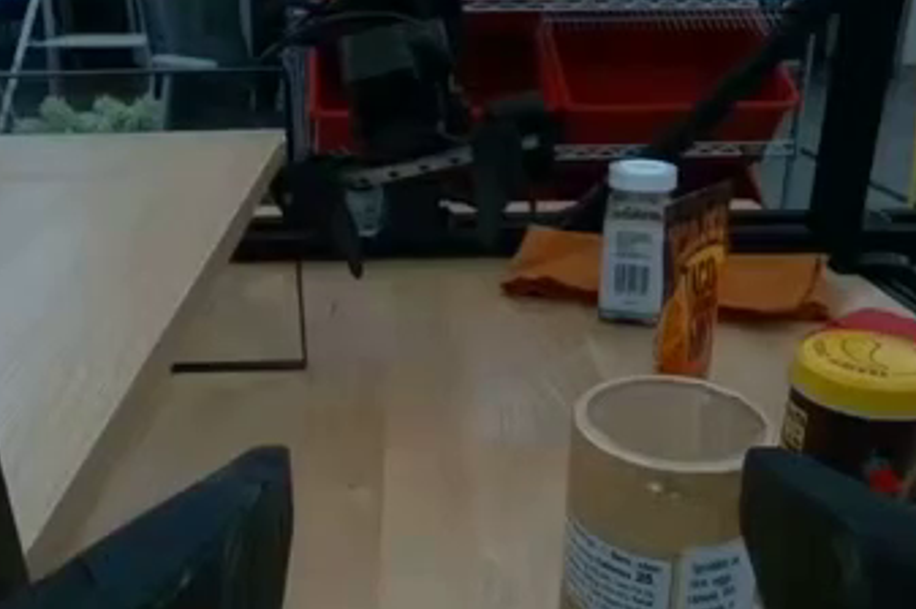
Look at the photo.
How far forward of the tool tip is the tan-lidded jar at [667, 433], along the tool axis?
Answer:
0.152m
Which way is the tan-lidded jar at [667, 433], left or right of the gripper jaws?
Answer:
right
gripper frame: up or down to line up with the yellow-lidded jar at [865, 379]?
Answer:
down
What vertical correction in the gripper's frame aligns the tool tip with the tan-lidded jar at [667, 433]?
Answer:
0.067m down
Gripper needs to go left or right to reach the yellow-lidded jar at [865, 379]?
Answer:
right
